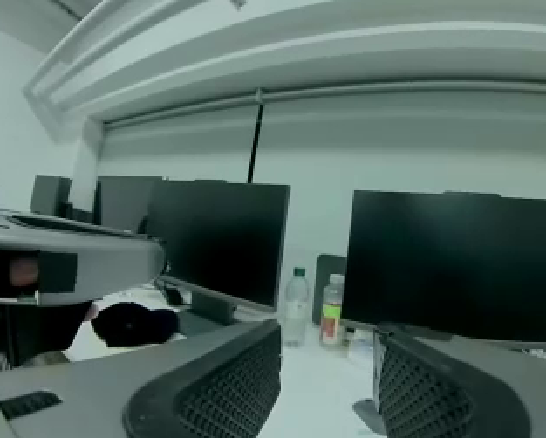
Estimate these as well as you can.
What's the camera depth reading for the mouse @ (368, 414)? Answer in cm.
The mouse @ (368, 414) sits about 39.9 cm away.
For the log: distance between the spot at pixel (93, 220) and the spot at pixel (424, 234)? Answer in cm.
roughly 149.6 cm
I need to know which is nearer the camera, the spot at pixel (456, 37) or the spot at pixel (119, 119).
The spot at pixel (456, 37) is nearer.
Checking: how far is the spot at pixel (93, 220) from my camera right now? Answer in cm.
130.7 cm, roughly.
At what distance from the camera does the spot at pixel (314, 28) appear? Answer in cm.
It's roughly 100.4 cm from the lens.
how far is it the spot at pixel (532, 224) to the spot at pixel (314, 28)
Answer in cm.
~113.8 cm
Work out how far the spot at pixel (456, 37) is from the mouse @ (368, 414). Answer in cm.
I'd say 117.3 cm.
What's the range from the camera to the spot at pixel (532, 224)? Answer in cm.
Somewhere near 38.0 cm.
